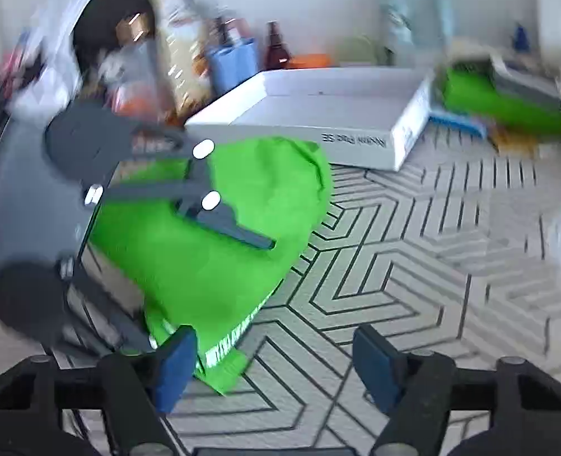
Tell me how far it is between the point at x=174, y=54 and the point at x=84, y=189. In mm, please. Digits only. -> 424
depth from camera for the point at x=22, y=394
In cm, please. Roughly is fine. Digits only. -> 7
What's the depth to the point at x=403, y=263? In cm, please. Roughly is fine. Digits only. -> 28
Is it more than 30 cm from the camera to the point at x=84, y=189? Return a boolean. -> False
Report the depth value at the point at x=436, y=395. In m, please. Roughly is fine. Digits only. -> 0.07
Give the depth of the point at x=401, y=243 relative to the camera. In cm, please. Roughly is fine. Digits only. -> 30
